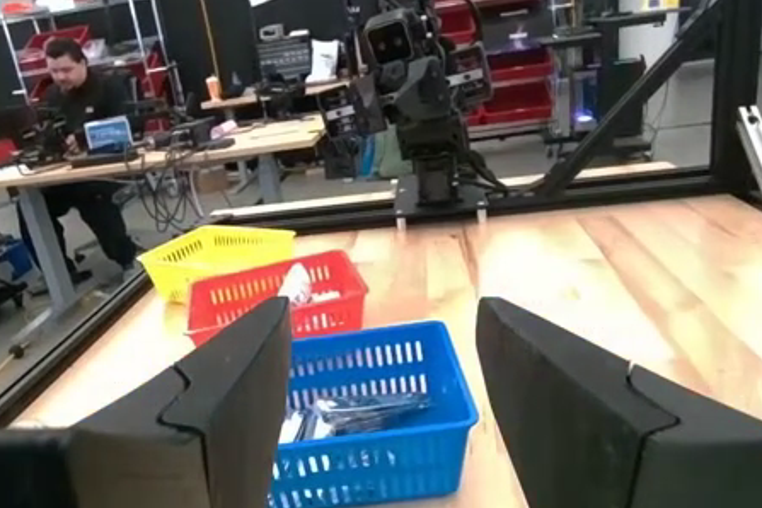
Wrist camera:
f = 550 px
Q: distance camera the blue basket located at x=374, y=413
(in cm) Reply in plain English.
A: Around 36.4 centimetres.
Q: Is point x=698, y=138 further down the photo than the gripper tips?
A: No.
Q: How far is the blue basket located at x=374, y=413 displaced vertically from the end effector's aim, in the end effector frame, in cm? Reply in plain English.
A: Looks like 18.3 centimetres down.
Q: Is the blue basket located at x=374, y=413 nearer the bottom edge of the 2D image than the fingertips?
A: Yes.
